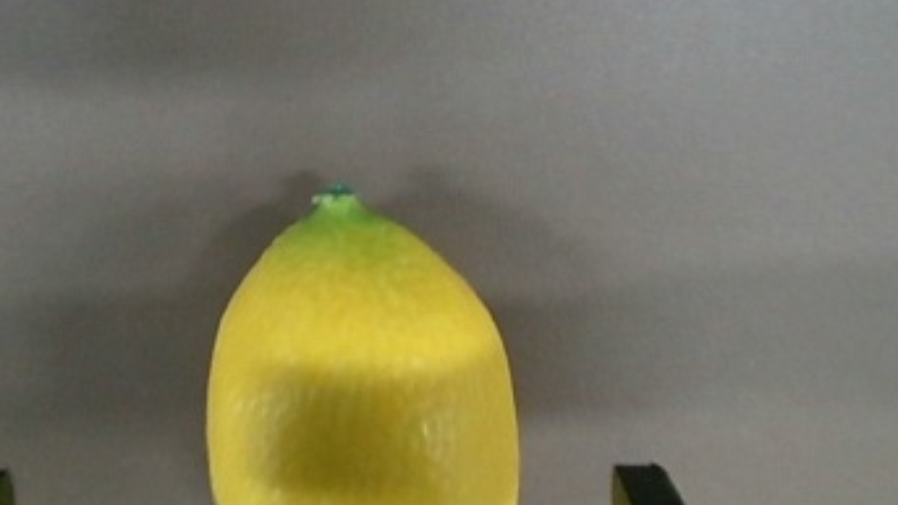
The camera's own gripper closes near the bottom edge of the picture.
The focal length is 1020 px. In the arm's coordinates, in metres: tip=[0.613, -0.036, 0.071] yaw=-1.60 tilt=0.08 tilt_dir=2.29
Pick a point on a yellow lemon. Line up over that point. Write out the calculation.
Yellow lemon: at (362, 425)
Going straight down, the gripper lands at: (326, 436)
Gap right in the picture ≈ 0.006 m
Gap up in the picture ≈ 0.001 m
Picture right, in the arm's axes = (cos(yaw), sin(yaw)) = (cos(-1.60), sin(-1.60)) = (-0.029, -1.000)
Picture up, in the arm's axes = (-sin(yaw), cos(yaw)) = (1.000, -0.029)
Move = gap right × picture right + gap up × picture up = 0.006 × (-0.029, -1.000) + 0.001 × (1.000, -0.029) = (0.001, -0.006) m
New position = tip + move = (0.613, -0.036) + (0.001, -0.006) = (0.614, -0.042) m
Length of the move = √(0.001² + (-0.006)²) = 0.006 m
Already lined up (within 0.02 m)? 0.006 < 0.02, so yes
